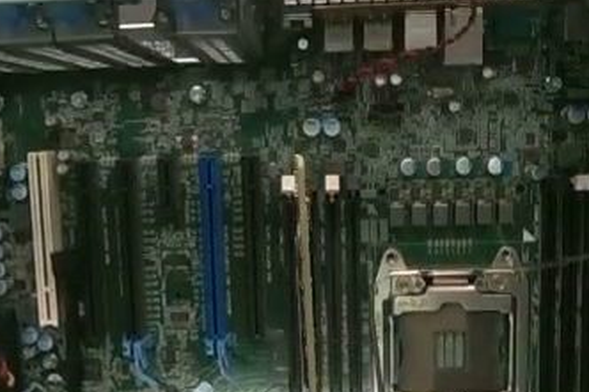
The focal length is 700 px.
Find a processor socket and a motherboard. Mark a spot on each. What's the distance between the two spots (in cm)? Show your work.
Processor socket: at (451, 327), depth ≈ 34.6 cm
Motherboard: at (368, 220), depth ≈ 34.4 cm
Difference in the image plane ≈ 6.7 cm
Depth difference = 34.6 − 34.4 = 0.2 cm
Total distance = √(difference in the image plane² + depth difference²) = √(6.7² + 0.2²) = 6.7 cm
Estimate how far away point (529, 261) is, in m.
0.343
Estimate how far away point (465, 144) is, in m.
0.338
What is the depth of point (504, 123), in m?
0.337
